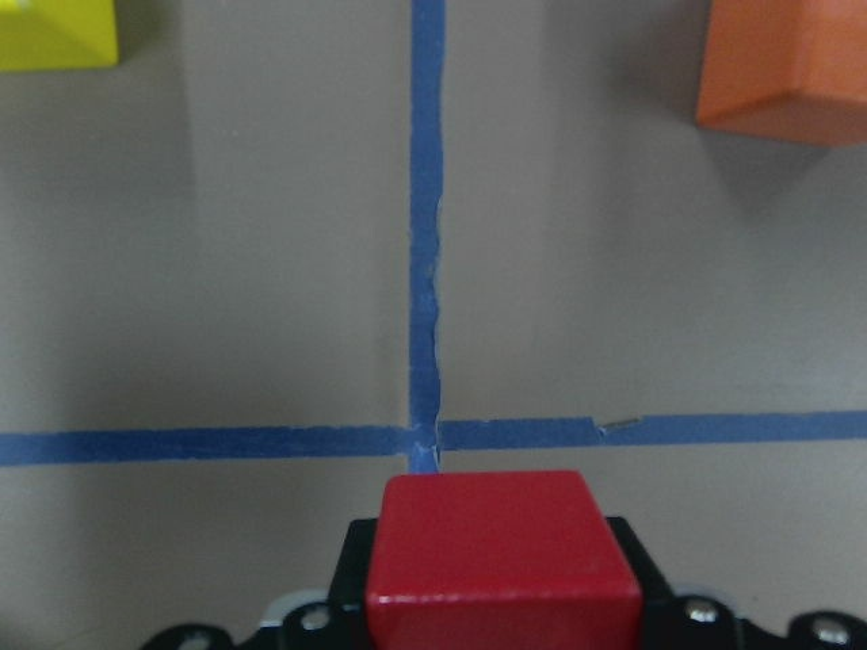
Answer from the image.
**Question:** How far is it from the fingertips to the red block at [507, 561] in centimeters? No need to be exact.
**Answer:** 4

